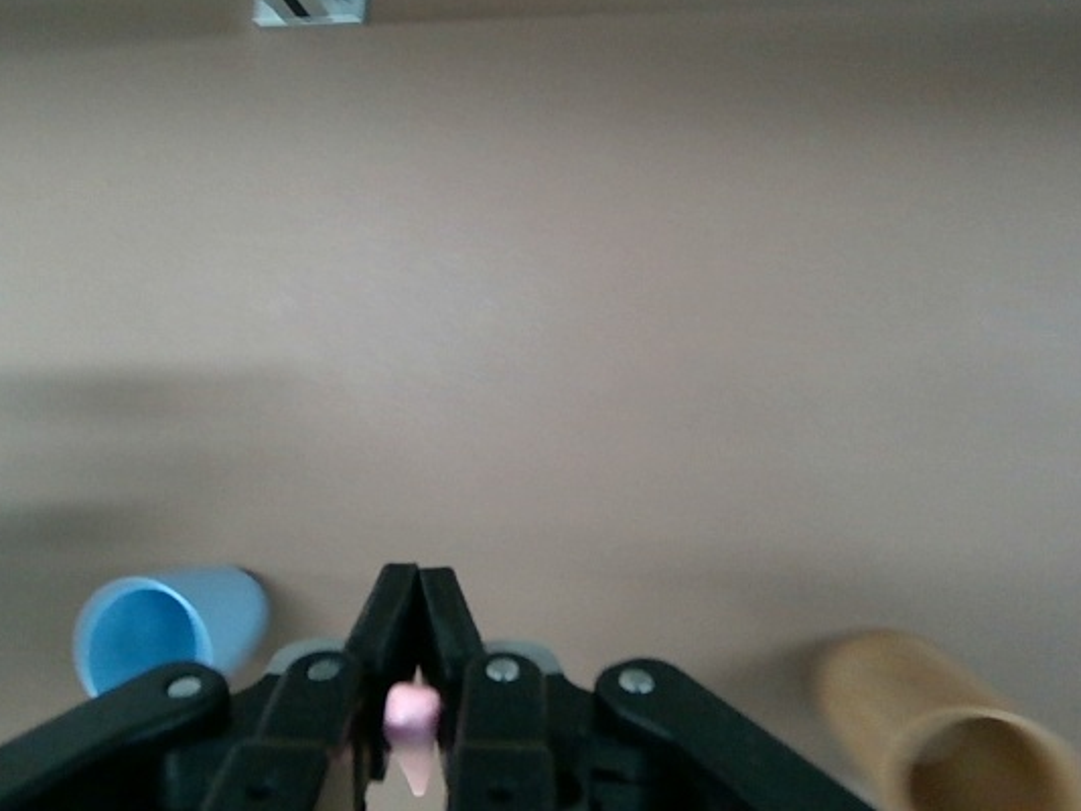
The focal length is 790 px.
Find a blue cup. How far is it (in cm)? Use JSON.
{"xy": [203, 617], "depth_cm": 43.8}
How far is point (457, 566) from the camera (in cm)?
51.6
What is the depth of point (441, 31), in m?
0.550
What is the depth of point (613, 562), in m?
0.500
